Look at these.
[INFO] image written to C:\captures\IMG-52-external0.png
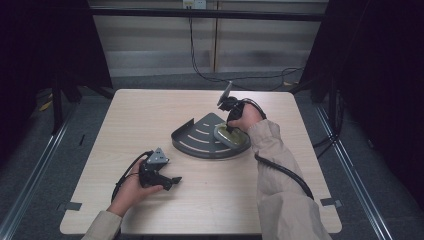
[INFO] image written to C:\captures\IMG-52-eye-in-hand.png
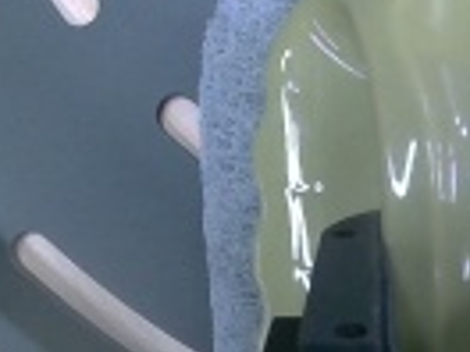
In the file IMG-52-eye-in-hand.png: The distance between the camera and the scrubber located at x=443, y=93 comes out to 90mm.
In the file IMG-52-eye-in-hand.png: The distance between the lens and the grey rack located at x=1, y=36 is 166mm.
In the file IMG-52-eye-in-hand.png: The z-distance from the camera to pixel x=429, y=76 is 91mm.
